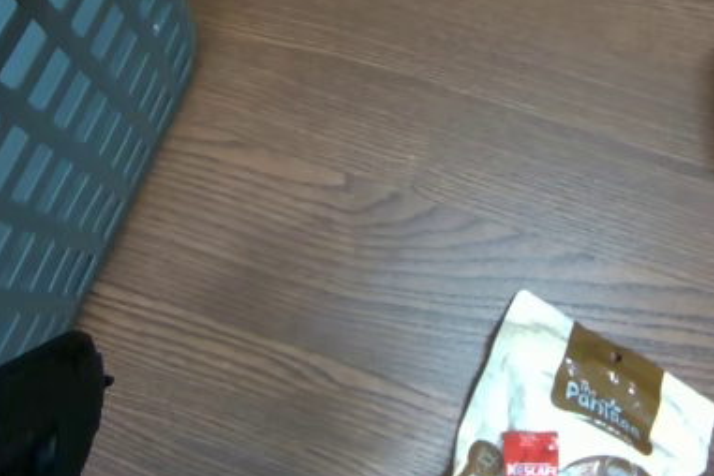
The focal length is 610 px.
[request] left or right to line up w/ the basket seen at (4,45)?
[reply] left
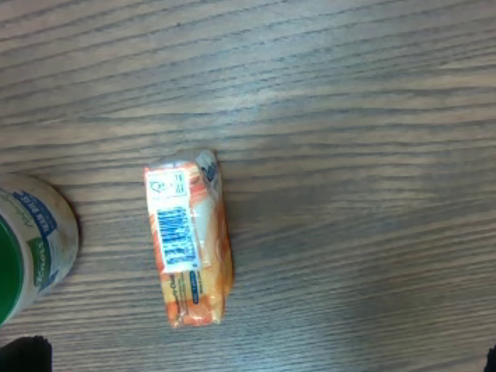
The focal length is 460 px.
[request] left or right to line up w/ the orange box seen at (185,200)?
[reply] left
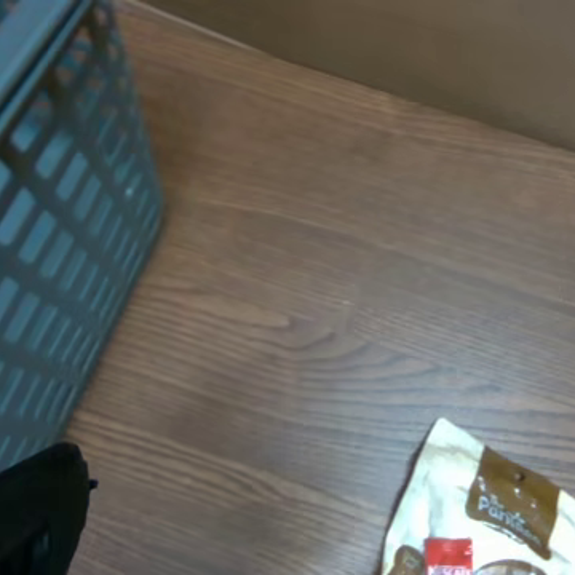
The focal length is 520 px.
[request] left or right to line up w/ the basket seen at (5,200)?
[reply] left
